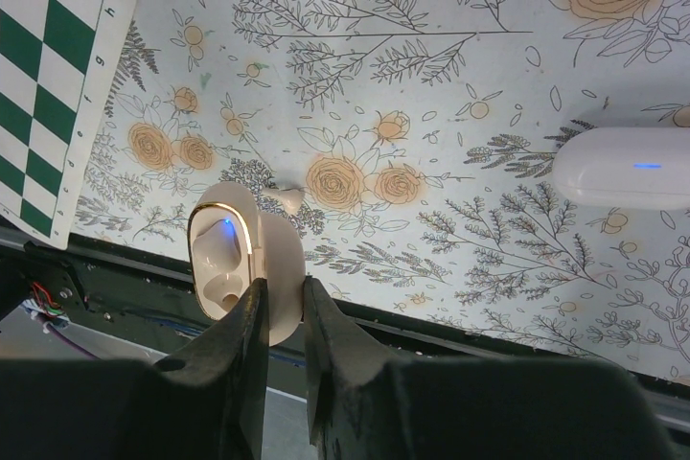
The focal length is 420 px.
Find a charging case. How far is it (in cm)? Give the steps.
Pixel: (621, 167)
Opposite edges: (621, 127), (621, 206)
Apparent span = 206 - 127 = 79 px
True span ≈ 3.8 cm
Depth = focal length * true span / apparent span = 420 * 3.8 / 79 = 20.2 cm
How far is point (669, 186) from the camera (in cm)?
18.7
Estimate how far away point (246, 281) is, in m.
0.15
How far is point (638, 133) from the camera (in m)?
0.19
